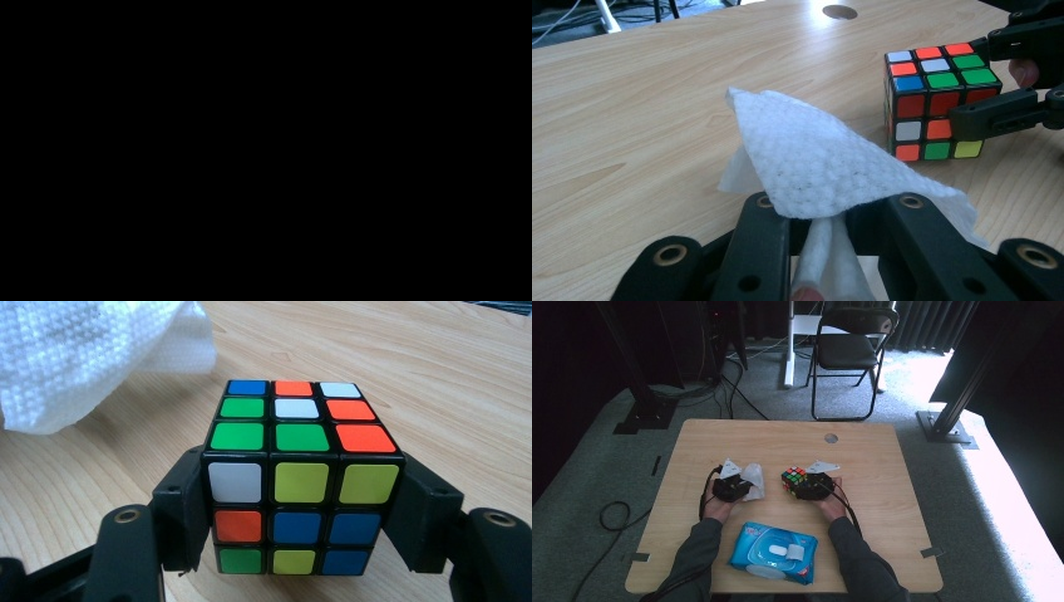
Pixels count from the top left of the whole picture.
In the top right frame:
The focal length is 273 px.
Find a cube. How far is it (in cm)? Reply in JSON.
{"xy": [934, 104], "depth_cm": 15.4}
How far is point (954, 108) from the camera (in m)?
0.152
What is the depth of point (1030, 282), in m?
0.050
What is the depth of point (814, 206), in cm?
7.6
